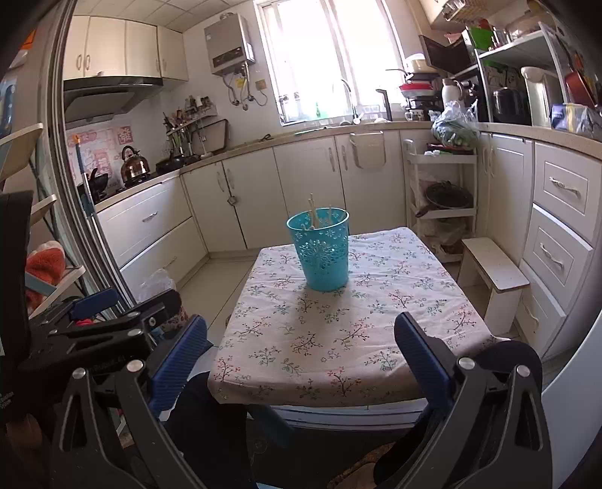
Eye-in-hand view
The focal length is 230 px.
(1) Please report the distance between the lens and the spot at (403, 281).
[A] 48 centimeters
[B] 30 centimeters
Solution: A
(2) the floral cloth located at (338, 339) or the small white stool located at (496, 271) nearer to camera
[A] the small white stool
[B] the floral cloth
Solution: B
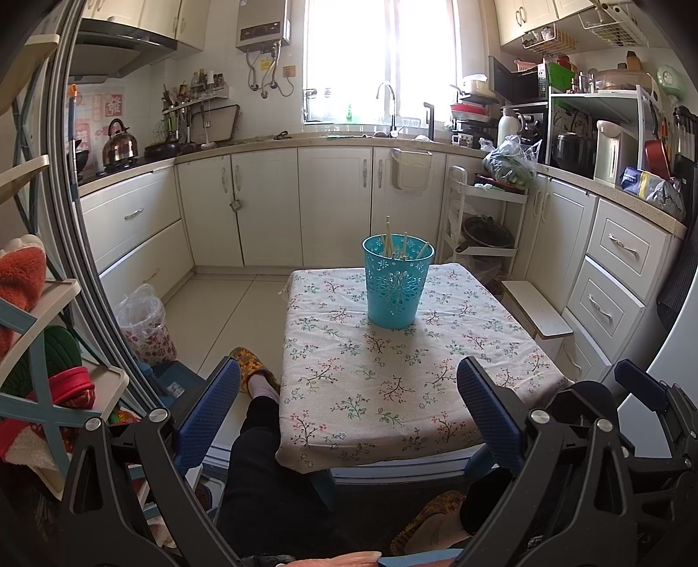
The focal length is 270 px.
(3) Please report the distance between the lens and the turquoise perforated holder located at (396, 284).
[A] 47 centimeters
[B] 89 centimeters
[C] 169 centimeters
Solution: A
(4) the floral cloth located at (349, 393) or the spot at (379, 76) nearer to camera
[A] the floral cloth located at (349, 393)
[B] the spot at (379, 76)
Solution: A
